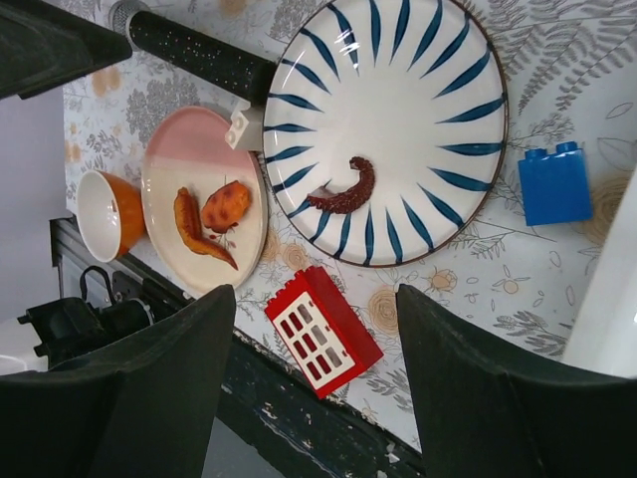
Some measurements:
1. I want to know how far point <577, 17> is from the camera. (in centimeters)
Roughly 21.9 centimeters from the viewpoint.
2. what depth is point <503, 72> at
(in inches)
The depth is 9.5 inches.
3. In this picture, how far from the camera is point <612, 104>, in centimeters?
Point <612, 104> sits about 21.6 centimeters away.
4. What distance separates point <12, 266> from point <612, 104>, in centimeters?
About 85.6 centimeters.
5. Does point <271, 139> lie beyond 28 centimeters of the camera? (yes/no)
Yes
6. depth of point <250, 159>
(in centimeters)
Its depth is about 36.9 centimeters.
